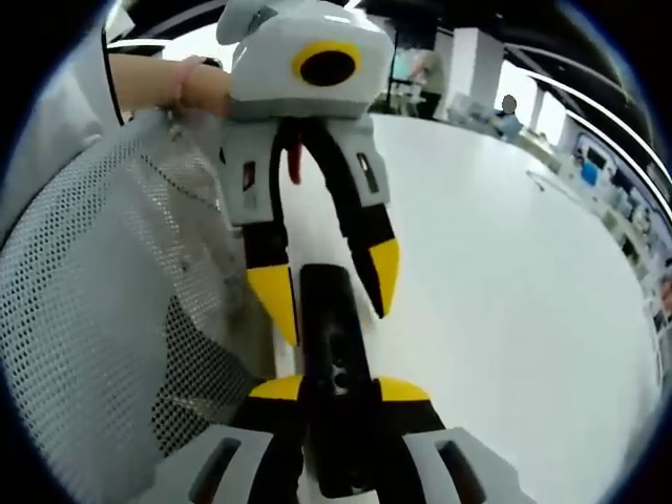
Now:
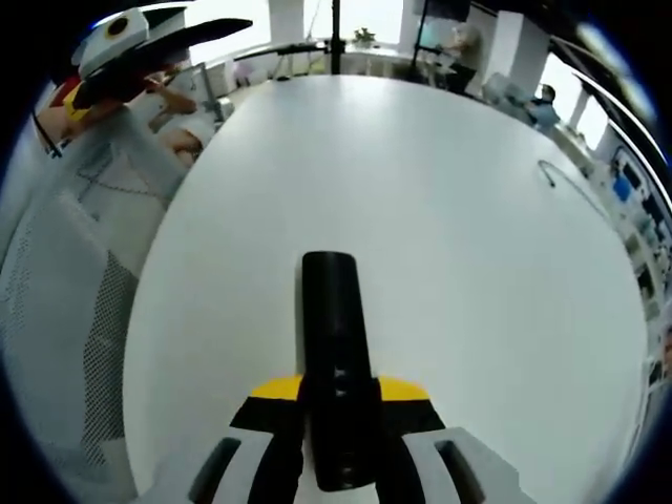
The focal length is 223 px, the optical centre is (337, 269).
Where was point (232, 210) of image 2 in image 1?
hidden
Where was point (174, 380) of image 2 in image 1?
hidden
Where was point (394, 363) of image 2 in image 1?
[526, 307]
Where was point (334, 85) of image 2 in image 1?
hidden
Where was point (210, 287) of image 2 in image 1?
hidden
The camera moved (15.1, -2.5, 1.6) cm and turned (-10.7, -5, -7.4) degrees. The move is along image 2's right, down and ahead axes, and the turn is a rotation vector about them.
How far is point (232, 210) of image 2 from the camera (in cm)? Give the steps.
Same point in image 1: hidden, so can't triangulate
Estimated depth ≈ 18.3 cm
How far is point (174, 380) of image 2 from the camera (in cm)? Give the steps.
Same point in image 1: hidden, so can't triangulate
Estimated depth ≈ 11.1 cm
